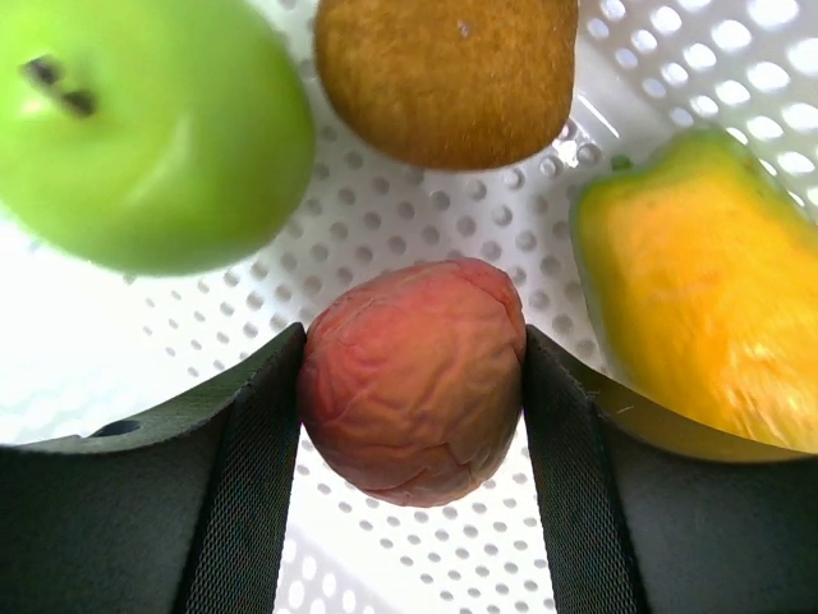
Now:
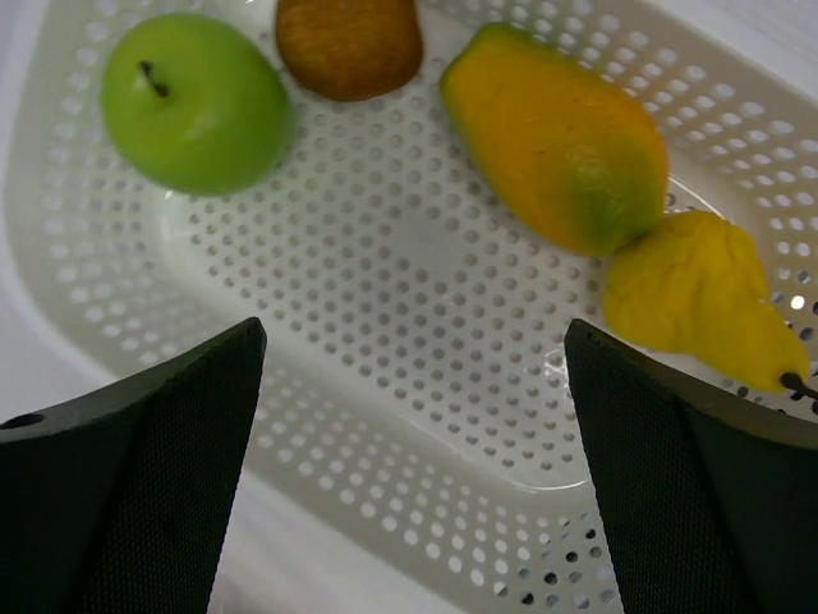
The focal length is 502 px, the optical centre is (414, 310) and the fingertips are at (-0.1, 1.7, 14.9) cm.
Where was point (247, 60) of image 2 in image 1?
[257, 67]
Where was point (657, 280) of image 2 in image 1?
out of view
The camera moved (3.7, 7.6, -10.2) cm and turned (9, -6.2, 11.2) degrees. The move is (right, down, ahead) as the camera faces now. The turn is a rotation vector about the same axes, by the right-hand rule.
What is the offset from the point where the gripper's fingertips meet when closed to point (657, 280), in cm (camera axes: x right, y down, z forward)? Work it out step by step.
Match in image 1: out of view, so can't triangulate
Depth by eye: about 20.4 cm
Right of the camera = (x - centre x) * depth / focal length = (657 - 414) * 20.4 / 502 = 9.9 cm
Down from the camera = (y - centre y) * depth / focal length = (280 - 310) * 20.4 / 502 = -1.2 cm
From the fingertips = (right, down, depth) - fingertips = (9.9, -1.2, 20.4) - (-0.1, 1.7, 14.9) = (10.0, -2.9, 5.5) cm
Between the fingers? no
